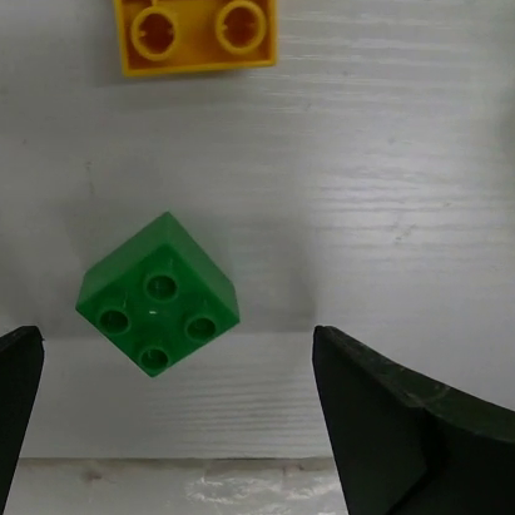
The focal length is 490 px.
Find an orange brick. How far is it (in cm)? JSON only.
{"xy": [193, 23], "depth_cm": 9.8}
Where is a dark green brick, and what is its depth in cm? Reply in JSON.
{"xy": [158, 296], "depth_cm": 12.2}
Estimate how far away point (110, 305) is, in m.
0.122
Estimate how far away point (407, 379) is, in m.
0.098
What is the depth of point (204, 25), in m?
0.097
